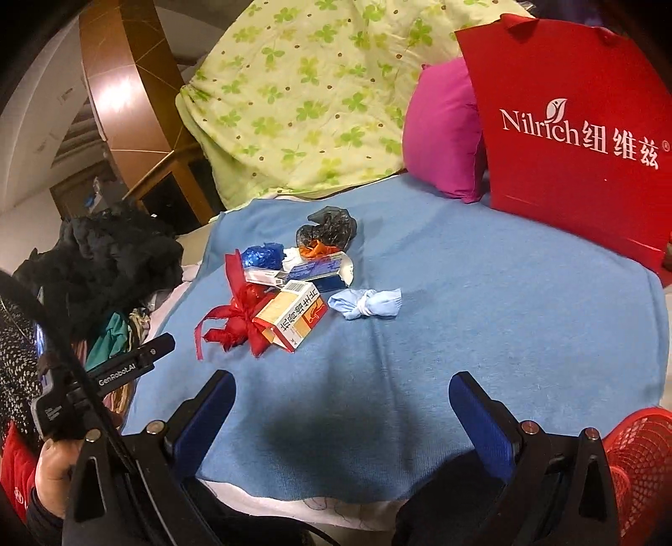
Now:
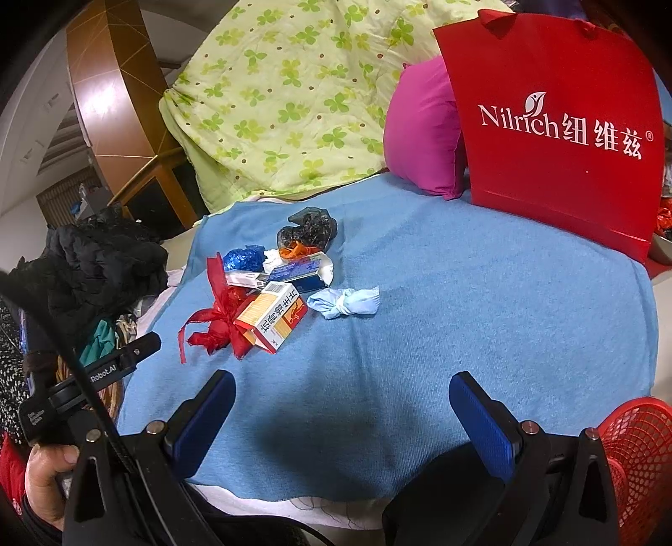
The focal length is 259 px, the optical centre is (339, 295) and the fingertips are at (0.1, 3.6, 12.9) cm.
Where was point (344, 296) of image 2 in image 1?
[366, 297]
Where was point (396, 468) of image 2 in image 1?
[414, 472]
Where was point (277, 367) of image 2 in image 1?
[295, 366]
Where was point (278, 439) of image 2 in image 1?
[294, 439]
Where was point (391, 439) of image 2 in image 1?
[410, 443]
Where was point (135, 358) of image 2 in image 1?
[152, 357]
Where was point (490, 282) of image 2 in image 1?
[510, 287]
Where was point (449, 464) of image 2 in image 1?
[462, 466]
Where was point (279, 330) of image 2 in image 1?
[298, 329]
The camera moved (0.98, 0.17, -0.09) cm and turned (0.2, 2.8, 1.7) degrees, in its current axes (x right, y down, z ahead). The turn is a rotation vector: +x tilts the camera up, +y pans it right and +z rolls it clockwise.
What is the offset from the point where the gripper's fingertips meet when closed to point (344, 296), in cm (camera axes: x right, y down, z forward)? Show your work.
Match in image 1: (366, 297)
Lens distortion: small
With the camera's turn undone = (366, 297) rotated by (-0.2, -2.8, -1.7) degrees = (353, 297)
Shift in x = 353 - 344 = 9 px, too small to triangulate
Estimated depth ≈ 28.8 cm
Right of the camera = (x - centre x) · depth / focal length = (344 - 339) · 28.8 / 259 = 0.6 cm
Down from the camera = (y - centre y) · depth / focal length = (296 - 295) · 28.8 / 259 = 0.1 cm
From the fingertips = (right, down, depth) - fingertips = (0.6, 0.1, 28.8) - (0.1, 3.6, 12.9) = (0.5, -3.5, 15.9) cm
Between the fingers? no
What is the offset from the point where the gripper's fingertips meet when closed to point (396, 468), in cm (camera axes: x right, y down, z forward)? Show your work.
Match in image 1: (414, 472)
Lens distortion: too large to triangulate
Estimated depth ≈ 16.7 cm
Right of the camera ≈ 4.5 cm
Down from the camera ≈ 13.6 cm
From the fingertips = (right, down, depth) - fingertips = (4.5, 13.6, 16.7) - (0.1, 3.6, 12.9) = (4.4, 10.0, 3.8) cm
Between the fingers? no
